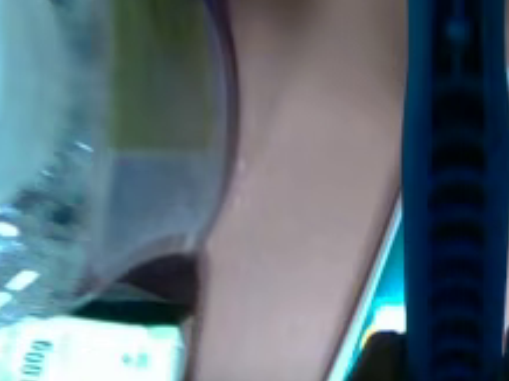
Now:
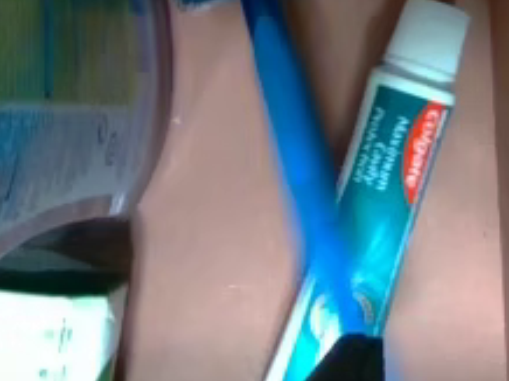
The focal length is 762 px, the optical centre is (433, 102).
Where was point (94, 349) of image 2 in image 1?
[165, 375]
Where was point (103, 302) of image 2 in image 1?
[175, 331]
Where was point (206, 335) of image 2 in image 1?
[264, 365]
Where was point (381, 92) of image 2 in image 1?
moved
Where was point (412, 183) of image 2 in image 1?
hidden
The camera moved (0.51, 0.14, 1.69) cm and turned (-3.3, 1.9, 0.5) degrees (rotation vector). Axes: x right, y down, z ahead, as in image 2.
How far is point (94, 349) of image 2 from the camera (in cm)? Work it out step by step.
Same point in image 1: (165, 375)
Lens distortion: small
With the camera's turn undone = (165, 375) rotated by (3.3, -1.9, -0.5) degrees = (144, 332)
Shift in x = 144 - 94 = 50 px
Pixels from centre = 144 - 433 = -289 px
Depth = (focal length · move right - pixels from centre · move ahead) / shift = (762 · 0.51 - (-289) · 1.69) / 50 = (388.62 - (-488.41)) / 50 = 877.03 / 50 = 17.5 cm
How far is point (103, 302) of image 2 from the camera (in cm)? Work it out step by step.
Same point in image 1: (175, 331)
Lens distortion: small
With the camera's turn undone = (175, 331) rotated by (3.3, -1.9, -0.5) degrees = (153, 289)
Shift in x = 153 - 103 = 50 px
Pixels from centre = 153 - 433 = -280 px
Depth = (focal length · move right - pixels from centre · move ahead) / shift = (762 · 0.51 - (-280) · 1.69) / 50 = (388.62 - (-473.2)) / 50 = 861.82 / 50 = 17.2 cm
